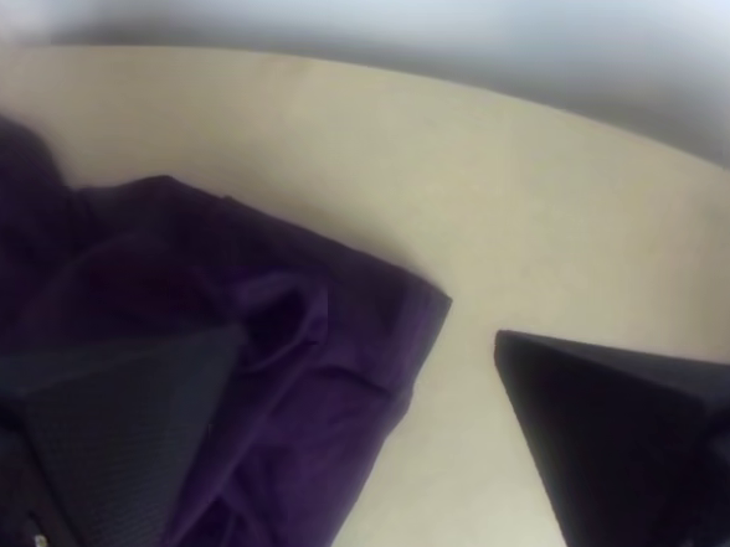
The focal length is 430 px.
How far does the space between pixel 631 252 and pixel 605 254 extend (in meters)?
0.017

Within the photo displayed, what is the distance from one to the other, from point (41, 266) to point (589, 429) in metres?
0.286

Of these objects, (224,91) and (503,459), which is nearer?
(503,459)

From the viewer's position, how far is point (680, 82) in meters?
0.271

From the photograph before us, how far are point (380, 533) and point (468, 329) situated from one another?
0.103 metres

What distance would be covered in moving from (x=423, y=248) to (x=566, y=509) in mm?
152

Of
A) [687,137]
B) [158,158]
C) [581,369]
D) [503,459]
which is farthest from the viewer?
[687,137]

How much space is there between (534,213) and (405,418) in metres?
0.122

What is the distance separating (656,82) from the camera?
287mm

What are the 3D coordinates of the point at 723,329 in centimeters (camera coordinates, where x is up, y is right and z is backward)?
(-3.7, 19.4, -17.0)

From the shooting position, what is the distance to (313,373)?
16.4 cm

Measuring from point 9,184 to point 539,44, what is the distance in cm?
44.6

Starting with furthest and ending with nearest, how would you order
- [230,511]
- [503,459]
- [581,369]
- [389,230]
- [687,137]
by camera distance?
[687,137]
[389,230]
[503,459]
[230,511]
[581,369]

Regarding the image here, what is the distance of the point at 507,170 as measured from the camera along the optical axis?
221 millimetres

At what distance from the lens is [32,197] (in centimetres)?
22.3

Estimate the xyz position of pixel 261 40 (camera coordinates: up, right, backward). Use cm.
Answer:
(26.3, -12.0, -42.2)

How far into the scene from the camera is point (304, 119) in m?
0.252

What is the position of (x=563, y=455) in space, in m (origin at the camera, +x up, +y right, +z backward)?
(-0.039, 0.040, -0.076)

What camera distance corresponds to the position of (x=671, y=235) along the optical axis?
0.637 ft

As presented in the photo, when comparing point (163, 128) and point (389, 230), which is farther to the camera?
point (163, 128)

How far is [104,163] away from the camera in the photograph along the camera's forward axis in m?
0.264

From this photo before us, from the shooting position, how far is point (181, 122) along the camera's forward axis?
267mm

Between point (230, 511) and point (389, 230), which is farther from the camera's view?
point (389, 230)
